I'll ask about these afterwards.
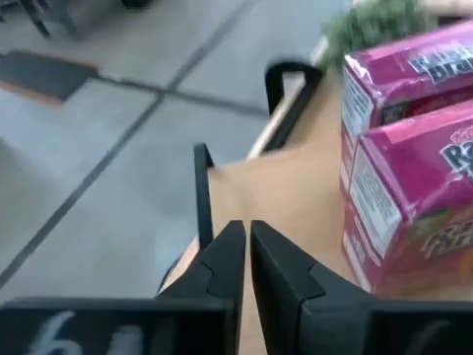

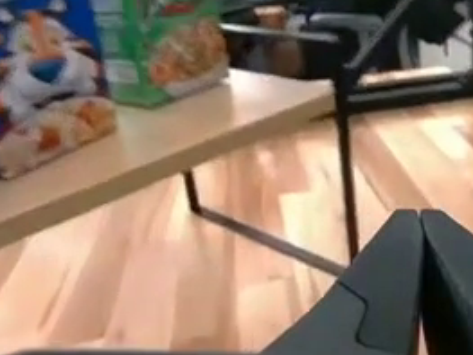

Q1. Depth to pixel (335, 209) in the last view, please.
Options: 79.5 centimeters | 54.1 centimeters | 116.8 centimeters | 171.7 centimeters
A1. 54.1 centimeters

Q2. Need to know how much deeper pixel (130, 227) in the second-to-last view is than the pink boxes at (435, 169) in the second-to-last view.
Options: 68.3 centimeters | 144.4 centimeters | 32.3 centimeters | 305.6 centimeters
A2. 144.4 centimeters

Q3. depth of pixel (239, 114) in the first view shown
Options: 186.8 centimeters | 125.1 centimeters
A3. 186.8 centimeters

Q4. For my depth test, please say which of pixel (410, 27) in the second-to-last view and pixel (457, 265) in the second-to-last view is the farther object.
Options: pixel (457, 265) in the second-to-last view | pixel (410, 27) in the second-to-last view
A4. pixel (410, 27) in the second-to-last view

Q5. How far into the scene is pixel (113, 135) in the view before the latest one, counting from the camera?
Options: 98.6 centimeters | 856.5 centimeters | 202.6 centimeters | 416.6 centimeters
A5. 202.6 centimeters

